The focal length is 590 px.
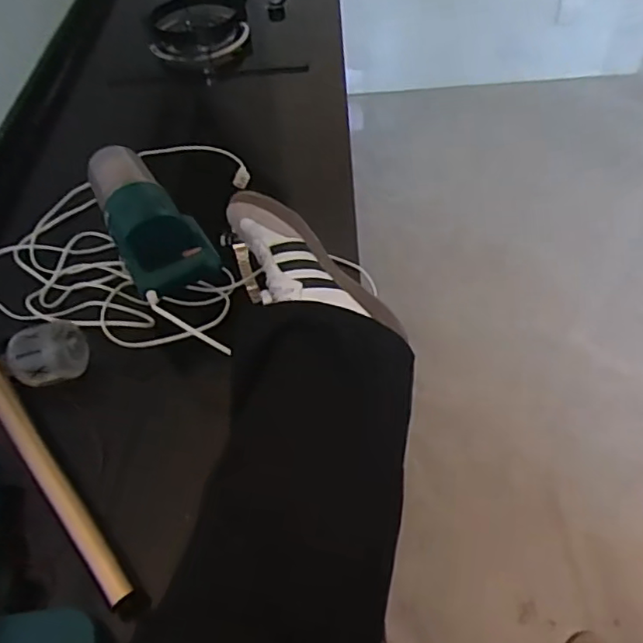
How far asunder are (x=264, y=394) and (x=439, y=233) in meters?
1.318

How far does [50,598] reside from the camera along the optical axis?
555mm

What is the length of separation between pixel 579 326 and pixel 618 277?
0.227 metres

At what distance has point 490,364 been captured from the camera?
1.604 m

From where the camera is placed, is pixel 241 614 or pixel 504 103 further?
pixel 504 103

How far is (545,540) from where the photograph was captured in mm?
1292

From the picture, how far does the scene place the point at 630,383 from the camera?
155.4 centimetres

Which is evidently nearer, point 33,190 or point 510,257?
point 33,190

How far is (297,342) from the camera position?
64.1cm

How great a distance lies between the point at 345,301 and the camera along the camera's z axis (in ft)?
2.206

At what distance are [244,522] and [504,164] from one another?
205.8 centimetres

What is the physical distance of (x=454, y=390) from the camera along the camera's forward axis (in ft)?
5.094

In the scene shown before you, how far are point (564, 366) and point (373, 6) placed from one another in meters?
1.450

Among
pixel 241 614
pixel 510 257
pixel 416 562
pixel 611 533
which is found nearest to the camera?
pixel 241 614

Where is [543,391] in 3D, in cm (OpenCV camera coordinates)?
(58.5, 18.5, 156.8)

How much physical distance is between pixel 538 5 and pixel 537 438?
168.7 centimetres

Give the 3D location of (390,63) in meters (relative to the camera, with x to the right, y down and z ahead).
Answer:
(0.261, -0.980, 2.254)

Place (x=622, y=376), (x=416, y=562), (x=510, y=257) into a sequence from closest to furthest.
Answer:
(x=416, y=562)
(x=622, y=376)
(x=510, y=257)

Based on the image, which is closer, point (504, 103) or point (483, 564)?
point (483, 564)

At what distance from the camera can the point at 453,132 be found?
90.68 inches

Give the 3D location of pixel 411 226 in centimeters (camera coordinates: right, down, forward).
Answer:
(27.6, -29.0, 181.0)

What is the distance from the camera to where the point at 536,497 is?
1362mm

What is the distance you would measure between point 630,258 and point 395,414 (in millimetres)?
1463
